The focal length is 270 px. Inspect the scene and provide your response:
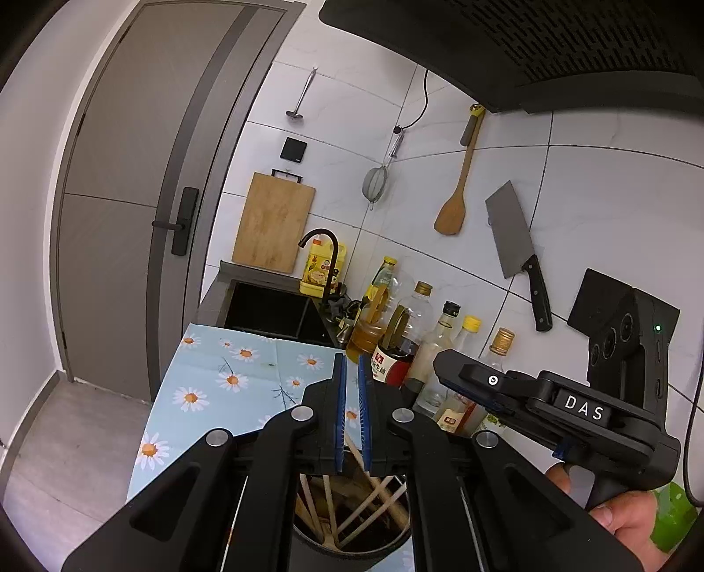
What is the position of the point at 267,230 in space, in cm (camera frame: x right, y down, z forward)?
(-34.0, -25.2, 101.8)

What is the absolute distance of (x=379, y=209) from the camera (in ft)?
3.36

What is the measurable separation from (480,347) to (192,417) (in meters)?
0.51

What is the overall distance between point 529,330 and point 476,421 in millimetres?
172

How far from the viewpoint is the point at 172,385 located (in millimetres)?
375

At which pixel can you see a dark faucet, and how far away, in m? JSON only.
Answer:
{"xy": [335, 253], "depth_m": 0.985}

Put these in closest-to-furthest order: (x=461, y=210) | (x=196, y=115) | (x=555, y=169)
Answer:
(x=555, y=169) < (x=461, y=210) < (x=196, y=115)

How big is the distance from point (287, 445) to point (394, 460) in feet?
0.10

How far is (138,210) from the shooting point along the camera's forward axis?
0.84m

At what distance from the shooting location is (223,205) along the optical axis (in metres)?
0.95

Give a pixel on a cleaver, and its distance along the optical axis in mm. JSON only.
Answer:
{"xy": [513, 240], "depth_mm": 427}

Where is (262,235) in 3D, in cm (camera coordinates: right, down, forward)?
(-35.8, -23.4, 101.9)

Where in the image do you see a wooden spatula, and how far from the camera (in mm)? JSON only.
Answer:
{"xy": [453, 207], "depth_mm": 600}

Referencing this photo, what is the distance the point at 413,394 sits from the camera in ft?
1.71

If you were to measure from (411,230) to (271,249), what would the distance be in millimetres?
569

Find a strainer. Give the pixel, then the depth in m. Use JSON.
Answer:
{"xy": [376, 183], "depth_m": 0.953}

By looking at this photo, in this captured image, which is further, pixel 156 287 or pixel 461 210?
pixel 156 287

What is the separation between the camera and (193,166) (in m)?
0.86

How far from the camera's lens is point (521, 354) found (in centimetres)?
38.2

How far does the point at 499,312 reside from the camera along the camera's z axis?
0.45 meters

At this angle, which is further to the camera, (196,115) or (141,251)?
(141,251)
